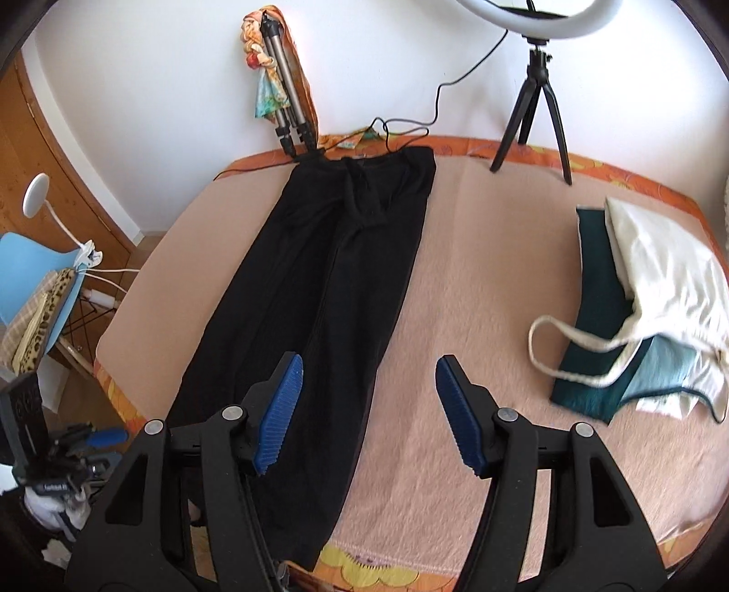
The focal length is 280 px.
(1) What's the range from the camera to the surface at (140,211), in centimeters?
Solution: 111.1 centimeters
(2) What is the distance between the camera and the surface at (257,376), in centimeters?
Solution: 25.9 centimeters
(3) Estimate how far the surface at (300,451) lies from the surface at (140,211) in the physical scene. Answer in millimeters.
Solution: 1583 millimeters
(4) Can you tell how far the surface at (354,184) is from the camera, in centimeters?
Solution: 37.5 centimeters
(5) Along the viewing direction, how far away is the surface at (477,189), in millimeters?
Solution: 351 millimeters
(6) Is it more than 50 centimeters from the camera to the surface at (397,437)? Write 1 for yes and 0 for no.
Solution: 0
